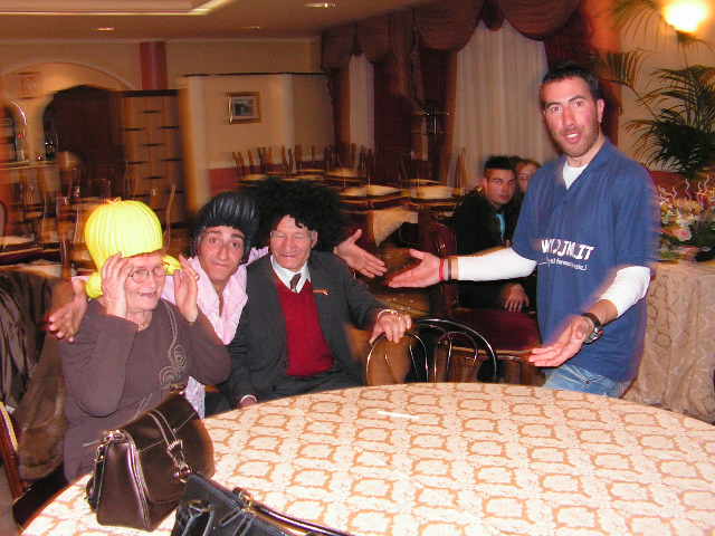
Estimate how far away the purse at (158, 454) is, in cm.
151.4
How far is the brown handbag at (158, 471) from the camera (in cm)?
151.4
